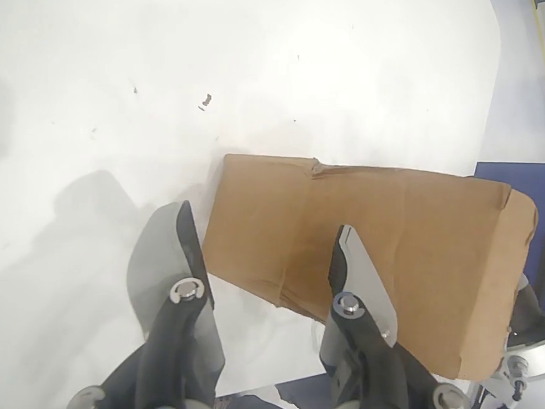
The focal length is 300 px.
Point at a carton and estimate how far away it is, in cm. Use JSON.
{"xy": [421, 254], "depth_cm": 12.7}
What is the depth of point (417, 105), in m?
0.365
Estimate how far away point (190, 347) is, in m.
0.080
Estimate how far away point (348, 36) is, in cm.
26.6
